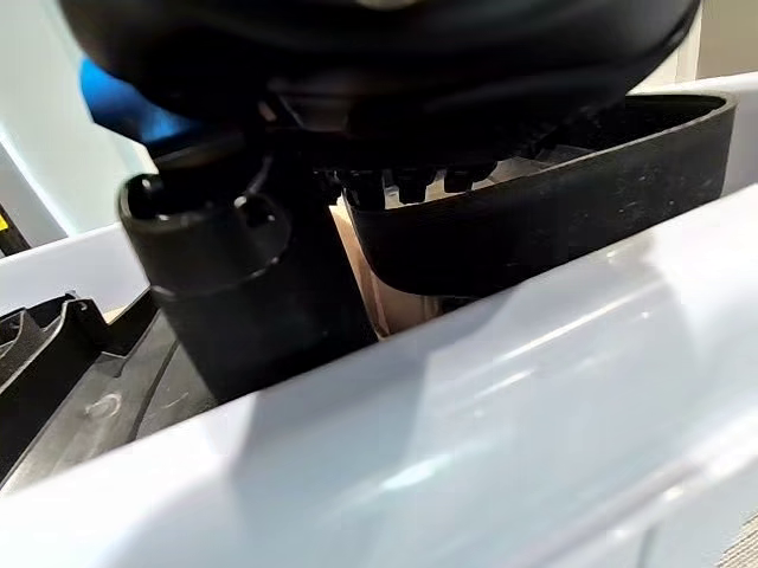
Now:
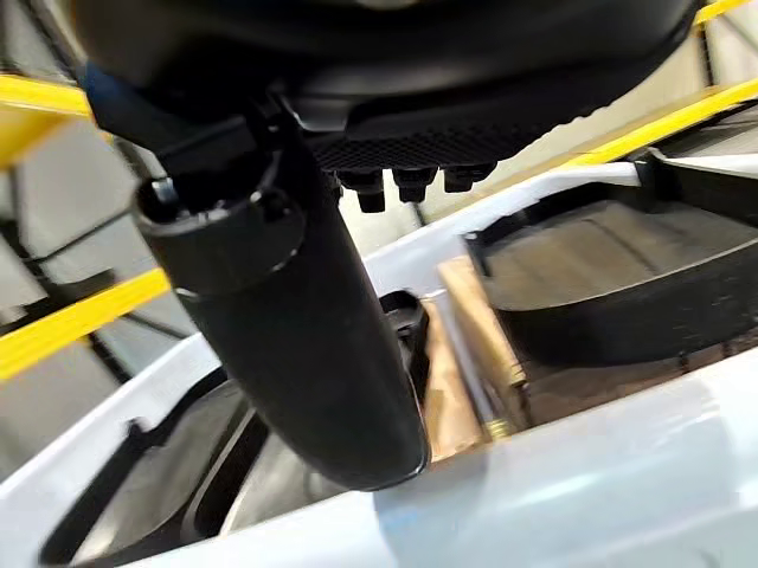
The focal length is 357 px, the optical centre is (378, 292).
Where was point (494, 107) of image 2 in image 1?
on the gripper
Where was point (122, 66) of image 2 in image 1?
on the gripper
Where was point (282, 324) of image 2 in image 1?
on the gripper
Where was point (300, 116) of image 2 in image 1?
on the gripper
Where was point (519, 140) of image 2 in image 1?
on the gripper
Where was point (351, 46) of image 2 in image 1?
on the gripper
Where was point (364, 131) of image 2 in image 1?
on the gripper
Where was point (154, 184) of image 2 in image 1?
on the gripper
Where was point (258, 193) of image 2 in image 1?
on the gripper
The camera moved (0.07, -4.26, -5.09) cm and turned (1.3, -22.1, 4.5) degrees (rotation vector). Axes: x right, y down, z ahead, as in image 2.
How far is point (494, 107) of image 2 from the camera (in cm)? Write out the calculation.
Match in image 1: it moves with the camera, so can't triangulate
Depth by eye ≈ 5.7 cm
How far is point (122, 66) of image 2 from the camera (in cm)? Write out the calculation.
Match in image 1: it moves with the camera, so can't triangulate
Depth by eye ≈ 4.6 cm
